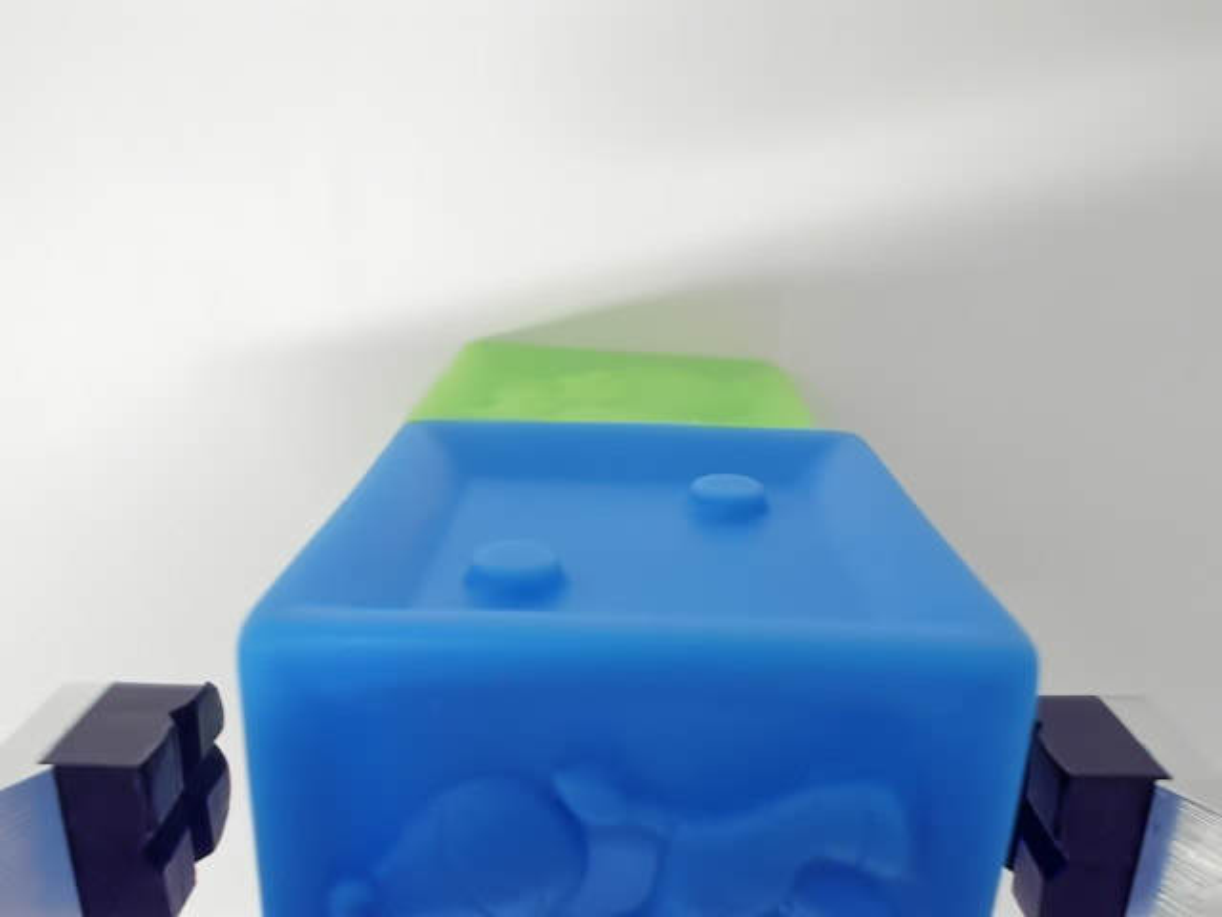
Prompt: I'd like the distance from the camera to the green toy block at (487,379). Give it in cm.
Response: 14.6 cm

